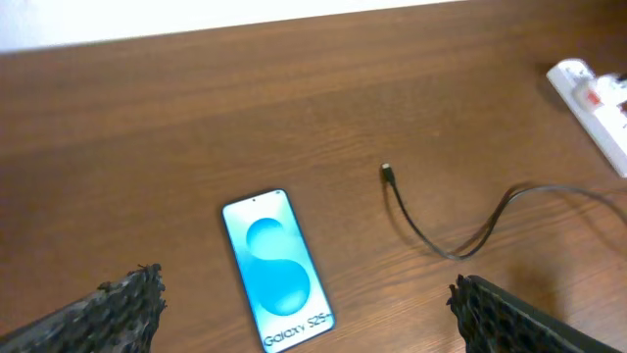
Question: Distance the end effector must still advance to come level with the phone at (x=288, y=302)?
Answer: That'd be 6.3in.

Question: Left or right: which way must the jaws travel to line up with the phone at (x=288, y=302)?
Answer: Hmm, left.

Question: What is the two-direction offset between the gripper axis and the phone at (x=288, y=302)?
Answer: Shift 1.0in left and 7.1in down.

